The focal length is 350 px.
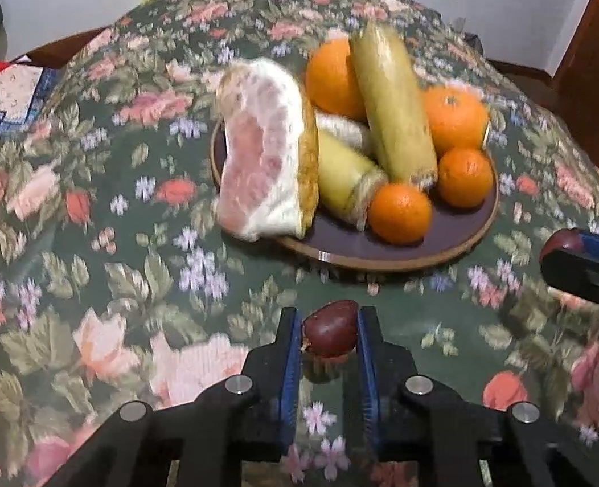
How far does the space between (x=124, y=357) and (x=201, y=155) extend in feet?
0.45

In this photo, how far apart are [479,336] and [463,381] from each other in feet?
0.09

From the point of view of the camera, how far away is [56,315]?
0.14 meters

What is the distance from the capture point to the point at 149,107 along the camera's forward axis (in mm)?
261

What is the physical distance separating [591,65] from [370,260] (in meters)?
2.27

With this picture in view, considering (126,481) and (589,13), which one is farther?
(589,13)

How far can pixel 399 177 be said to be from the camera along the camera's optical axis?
18.9cm

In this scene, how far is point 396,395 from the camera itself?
0.08 meters

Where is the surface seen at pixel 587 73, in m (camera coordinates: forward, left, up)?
(1.356, -1.686, 1.005)

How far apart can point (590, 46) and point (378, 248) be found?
7.489 feet

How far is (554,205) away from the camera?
22.7 centimetres

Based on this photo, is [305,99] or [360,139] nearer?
[305,99]

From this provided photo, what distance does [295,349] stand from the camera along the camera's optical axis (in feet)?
0.33

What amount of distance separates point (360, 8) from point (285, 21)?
0.14 metres

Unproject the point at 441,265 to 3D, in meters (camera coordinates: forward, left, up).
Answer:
(0.182, -0.078, -0.013)

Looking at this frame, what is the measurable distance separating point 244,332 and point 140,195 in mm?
106

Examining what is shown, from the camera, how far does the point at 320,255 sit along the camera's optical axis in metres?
0.17

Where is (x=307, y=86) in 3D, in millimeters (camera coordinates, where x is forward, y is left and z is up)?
(242, -4, 116)

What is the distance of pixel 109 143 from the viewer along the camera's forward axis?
214 millimetres

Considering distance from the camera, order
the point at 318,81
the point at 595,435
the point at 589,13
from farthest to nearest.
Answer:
1. the point at 589,13
2. the point at 318,81
3. the point at 595,435

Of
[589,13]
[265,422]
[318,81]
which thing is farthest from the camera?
[589,13]

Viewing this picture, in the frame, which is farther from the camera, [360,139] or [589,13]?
[589,13]

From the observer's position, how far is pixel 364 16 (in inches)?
16.98
